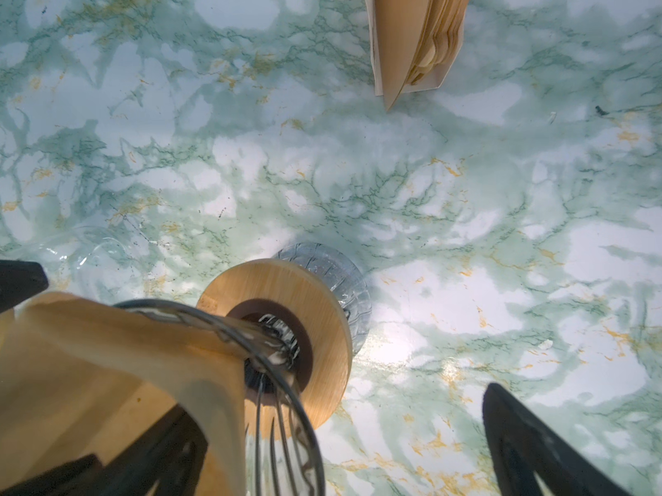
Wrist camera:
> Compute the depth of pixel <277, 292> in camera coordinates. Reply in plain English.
Seen from the camera, pixel <277, 292> lies at a depth of 15.7 cm.
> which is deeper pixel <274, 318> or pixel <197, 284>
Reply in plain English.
Looking at pixel <274, 318> and pixel <197, 284>, the one further back is pixel <197, 284>.
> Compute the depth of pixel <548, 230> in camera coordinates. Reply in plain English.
In this image, the depth of pixel <548, 230> is roughly 20.8 cm.
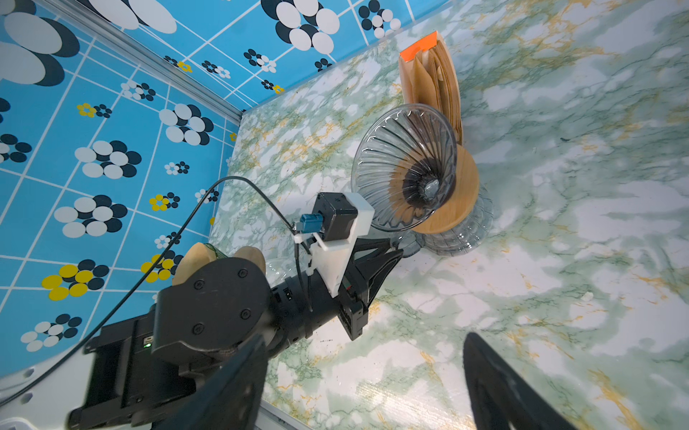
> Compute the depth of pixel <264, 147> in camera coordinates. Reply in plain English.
Seen from the camera, pixel <264, 147> lies at a depth of 70.7 cm.
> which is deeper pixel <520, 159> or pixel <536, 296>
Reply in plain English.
Looking at pixel <520, 159> and pixel <536, 296>, the one further back is pixel <520, 159>.
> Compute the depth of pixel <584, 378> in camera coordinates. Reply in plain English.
In this image, the depth of pixel <584, 378> is roughly 23.2 cm.
